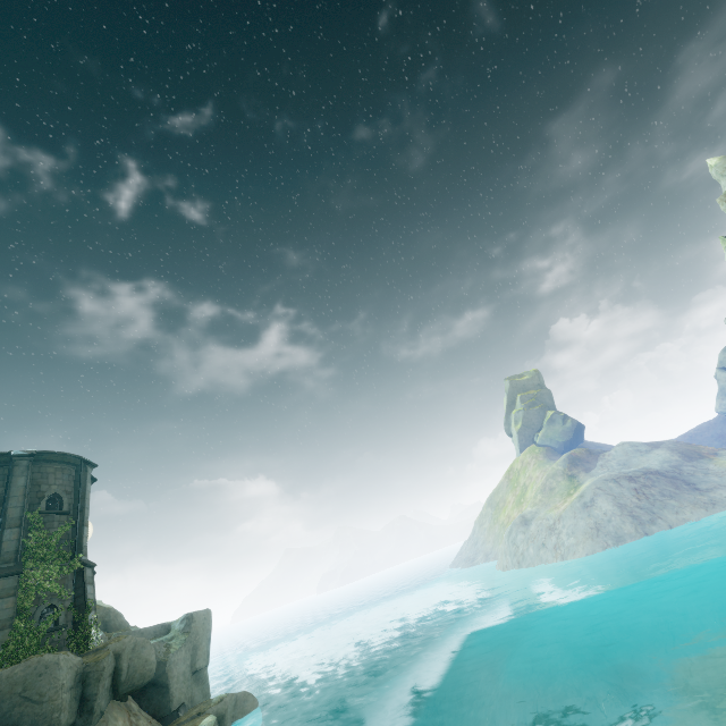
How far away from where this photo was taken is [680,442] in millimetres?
36781

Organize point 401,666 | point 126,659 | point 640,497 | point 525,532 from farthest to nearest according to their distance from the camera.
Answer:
1. point 401,666
2. point 525,532
3. point 640,497
4. point 126,659

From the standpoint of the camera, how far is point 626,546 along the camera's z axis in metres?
26.0

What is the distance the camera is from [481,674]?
2655 centimetres

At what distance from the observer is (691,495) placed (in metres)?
27.5

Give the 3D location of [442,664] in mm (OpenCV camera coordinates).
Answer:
(6940, 26135, 31500)

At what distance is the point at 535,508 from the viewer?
1464 inches

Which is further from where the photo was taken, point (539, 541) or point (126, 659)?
point (539, 541)

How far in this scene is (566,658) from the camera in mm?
20656

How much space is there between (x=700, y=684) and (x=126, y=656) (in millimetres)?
26901

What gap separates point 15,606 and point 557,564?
33620 mm

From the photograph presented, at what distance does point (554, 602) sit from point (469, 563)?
1198 inches

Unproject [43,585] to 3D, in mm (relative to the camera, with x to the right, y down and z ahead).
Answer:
(-14735, 10286, 16750)

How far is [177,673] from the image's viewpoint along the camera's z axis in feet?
63.3

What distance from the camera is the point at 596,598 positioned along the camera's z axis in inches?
908

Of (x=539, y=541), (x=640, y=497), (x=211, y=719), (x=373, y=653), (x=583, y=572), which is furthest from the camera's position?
(x=373, y=653)

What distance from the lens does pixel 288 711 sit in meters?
42.3

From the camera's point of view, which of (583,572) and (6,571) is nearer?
(6,571)

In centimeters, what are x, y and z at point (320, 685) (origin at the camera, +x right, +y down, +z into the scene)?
(-562, 4265, 4797)

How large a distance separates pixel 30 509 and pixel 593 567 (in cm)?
3464

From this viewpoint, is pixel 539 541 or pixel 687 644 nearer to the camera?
pixel 687 644

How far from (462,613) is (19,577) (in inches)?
1742

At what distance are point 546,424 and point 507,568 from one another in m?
29.7
